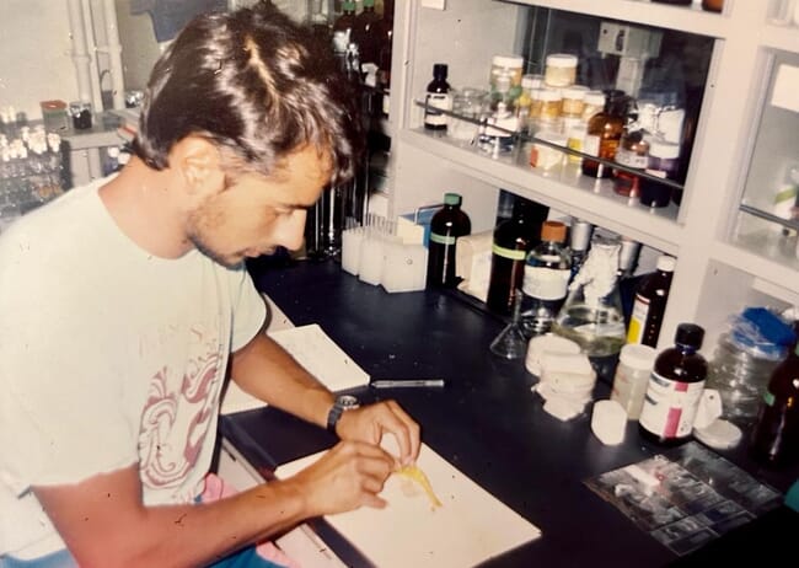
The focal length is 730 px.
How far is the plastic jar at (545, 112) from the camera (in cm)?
142.2
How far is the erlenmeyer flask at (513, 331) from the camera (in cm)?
145.8
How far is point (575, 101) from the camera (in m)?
1.396
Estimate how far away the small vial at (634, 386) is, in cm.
123.1
